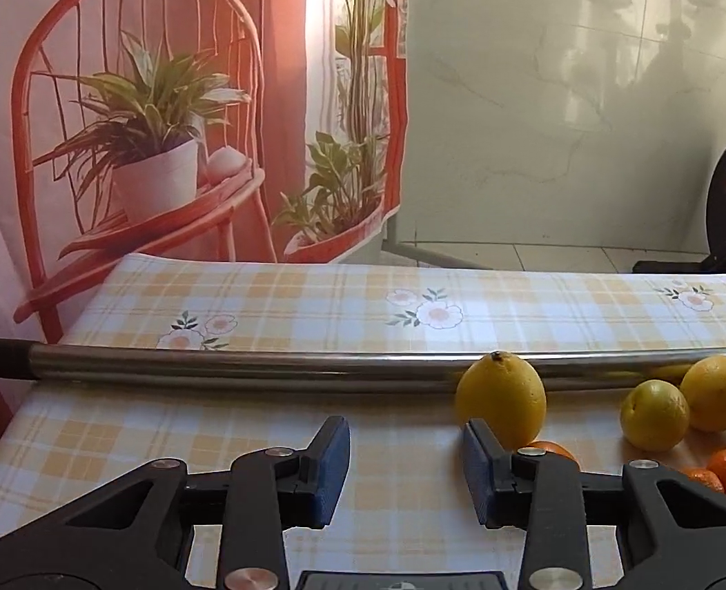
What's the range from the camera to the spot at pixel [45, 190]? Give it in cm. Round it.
48
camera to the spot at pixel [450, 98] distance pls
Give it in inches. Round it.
49
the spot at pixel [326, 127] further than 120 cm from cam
No.
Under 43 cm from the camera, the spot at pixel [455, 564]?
Yes.
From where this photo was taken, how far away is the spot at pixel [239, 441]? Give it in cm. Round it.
31
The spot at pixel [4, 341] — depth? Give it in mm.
345
